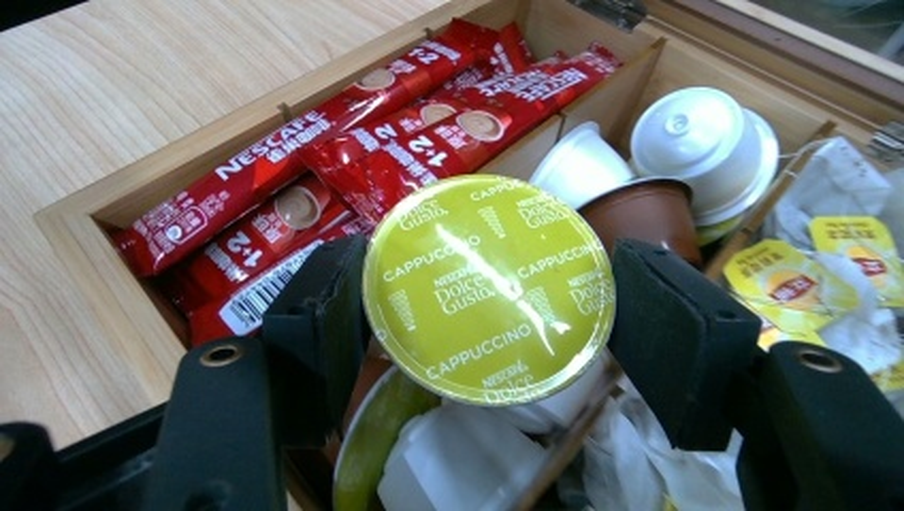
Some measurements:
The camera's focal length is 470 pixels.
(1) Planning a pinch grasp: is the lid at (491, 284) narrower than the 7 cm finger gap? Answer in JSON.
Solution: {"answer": true}
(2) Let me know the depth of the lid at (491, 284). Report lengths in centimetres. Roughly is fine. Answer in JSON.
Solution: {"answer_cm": 8}
